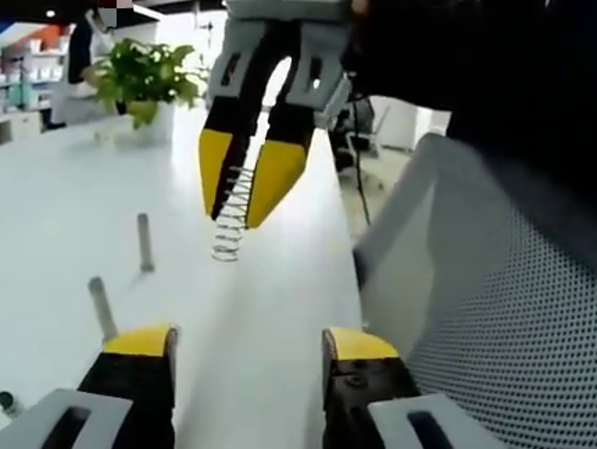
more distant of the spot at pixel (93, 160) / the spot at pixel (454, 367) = the spot at pixel (93, 160)
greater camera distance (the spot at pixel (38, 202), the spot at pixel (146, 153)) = the spot at pixel (146, 153)
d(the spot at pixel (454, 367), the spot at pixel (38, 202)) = 57 cm
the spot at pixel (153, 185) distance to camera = 47 cm
